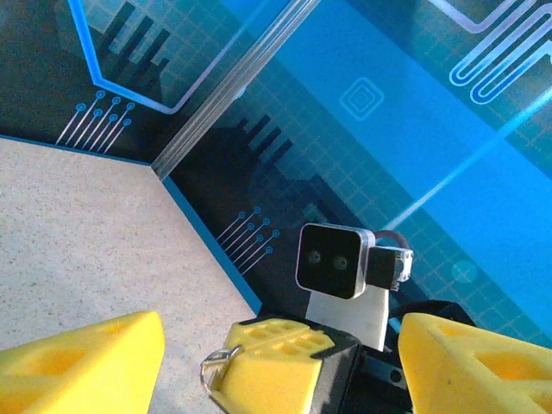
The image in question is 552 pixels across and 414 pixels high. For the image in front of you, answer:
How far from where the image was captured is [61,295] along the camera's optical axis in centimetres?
42.8

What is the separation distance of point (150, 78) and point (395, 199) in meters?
0.561

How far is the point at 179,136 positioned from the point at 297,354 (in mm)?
804

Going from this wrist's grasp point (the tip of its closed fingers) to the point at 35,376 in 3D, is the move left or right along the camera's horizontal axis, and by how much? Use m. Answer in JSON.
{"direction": "left", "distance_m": 0.045}

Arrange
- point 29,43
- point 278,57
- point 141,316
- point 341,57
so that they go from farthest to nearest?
point 278,57, point 341,57, point 29,43, point 141,316

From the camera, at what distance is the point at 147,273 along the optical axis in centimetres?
57.2

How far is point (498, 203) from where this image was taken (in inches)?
24.61

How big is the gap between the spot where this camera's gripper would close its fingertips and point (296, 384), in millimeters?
51

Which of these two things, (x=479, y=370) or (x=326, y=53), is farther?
(x=326, y=53)

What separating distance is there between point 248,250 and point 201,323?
262 millimetres

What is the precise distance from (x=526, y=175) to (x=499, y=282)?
0.668 feet

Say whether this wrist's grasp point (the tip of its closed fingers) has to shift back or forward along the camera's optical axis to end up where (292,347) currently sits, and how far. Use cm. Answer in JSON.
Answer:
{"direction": "forward", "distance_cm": 5.7}

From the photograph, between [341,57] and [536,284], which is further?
[341,57]

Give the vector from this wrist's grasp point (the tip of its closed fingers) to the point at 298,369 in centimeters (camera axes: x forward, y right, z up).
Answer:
(3.8, 0.8, -3.0)

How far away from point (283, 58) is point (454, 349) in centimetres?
82.1

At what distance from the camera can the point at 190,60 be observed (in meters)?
0.712

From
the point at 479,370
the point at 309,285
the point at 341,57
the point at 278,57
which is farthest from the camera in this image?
the point at 278,57

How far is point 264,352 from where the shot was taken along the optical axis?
0.454 ft

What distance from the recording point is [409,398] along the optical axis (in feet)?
0.547

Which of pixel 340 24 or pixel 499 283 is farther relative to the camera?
pixel 340 24

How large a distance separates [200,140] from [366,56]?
0.449 m

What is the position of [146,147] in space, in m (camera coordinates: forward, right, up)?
(0.832, -0.323, 0.146)

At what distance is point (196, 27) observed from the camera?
65.8cm

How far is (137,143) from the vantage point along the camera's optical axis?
0.802 m

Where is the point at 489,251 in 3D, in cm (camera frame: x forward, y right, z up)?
(62.8, 40.3, -8.5)

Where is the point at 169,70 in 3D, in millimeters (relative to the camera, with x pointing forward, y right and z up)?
(697, -222, 285)

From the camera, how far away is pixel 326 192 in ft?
2.448
